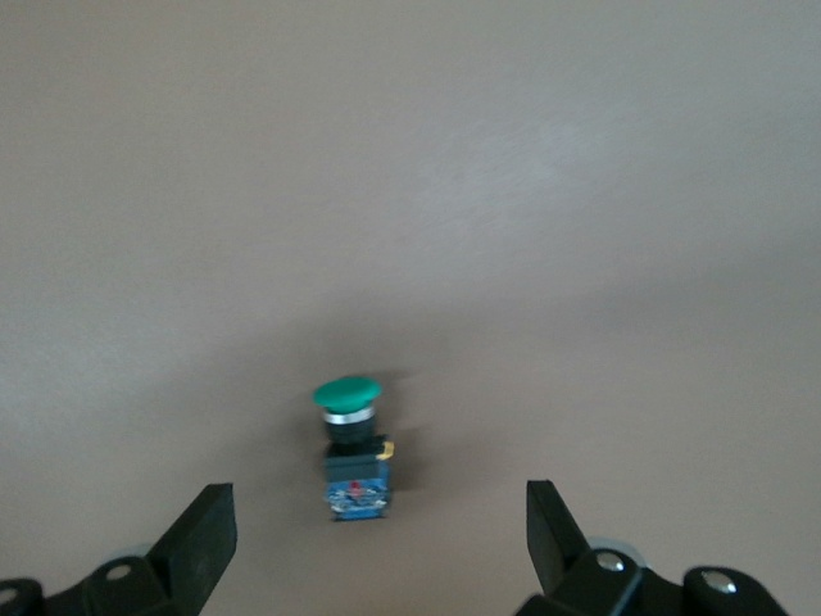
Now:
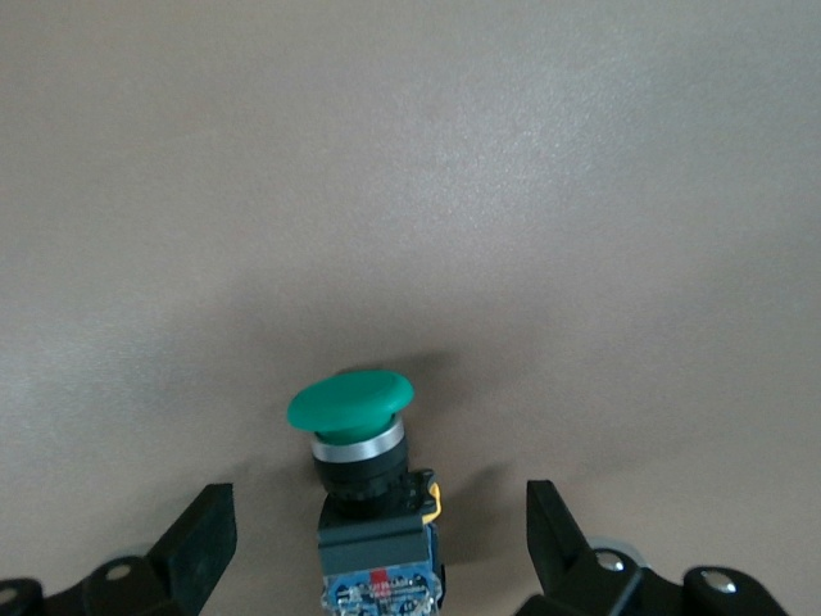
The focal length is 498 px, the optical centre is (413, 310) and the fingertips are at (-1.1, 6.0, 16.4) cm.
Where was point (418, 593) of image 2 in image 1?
[374, 493]
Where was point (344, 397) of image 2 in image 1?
[342, 389]
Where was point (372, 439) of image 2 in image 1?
[356, 411]
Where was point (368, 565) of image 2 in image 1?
[350, 478]
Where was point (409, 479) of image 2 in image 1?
[375, 435]
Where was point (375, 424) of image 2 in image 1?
[358, 403]
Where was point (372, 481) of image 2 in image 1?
[354, 433]
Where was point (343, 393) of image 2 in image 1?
[342, 387]
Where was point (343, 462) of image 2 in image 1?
[339, 423]
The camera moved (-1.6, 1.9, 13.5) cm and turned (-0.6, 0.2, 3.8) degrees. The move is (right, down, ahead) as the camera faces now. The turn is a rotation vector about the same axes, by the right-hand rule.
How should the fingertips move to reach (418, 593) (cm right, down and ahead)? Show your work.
In image 1: (374, 493)
Lens distortion: small
Without the rotation = (374, 493) rotated by (0.6, -0.2, -3.8) degrees = (384, 489)
Shift in y = 489 - 593 = -104 px
Pixels from centre = 489 - 310 = 179 px
Depth = (focal length * move down - pixels from centre * move ahead) / shift = (498 * 1.9 - 179 * 13.5) / (-104) = (946.2 - 2416.5) / (-104) = -1470.3 / (-104) = 14.1 cm
Right of the camera = (x - centre x) * depth / focal length = (418 - 413) * 14.1 / 498 = 0.1 cm
Down from the camera = (y - centre y) * depth / focal length = (593 - 310) * 14.1 / 498 = 8.0 cm
From the fingertips = (right, down, depth) - fingertips = (0.1, 8.0, 14.1) - (-1.1, 6.0, 16.4) = (1.2, 2.0, -2.3) cm
Would the fingertips close on that exact spot? no
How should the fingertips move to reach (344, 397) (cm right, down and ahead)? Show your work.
In image 1: (342, 389)
Lens distortion: small
Without the rotation = (342, 389) rotated by (0.6, -0.2, -3.8) degrees = (346, 388)
Shift in y = 388 - 397 = -9 px, too small to triangulate
Depth ~ 15.4 cm
Right of the camera = (x - centre x) * depth / focal length = (344 - 413) * 15.4 / 498 = -2.1 cm
Down from the camera = (y - centre y) * depth / focal length = (397 - 310) * 15.4 / 498 = 2.7 cm
From the fingertips = (right, down, depth) - fingertips = (-2.1, 2.7, 15.4) - (-1.1, 6.0, 16.4) = (-1.0, -3.3, -1.0) cm
Would the fingertips close on that exact spot? no
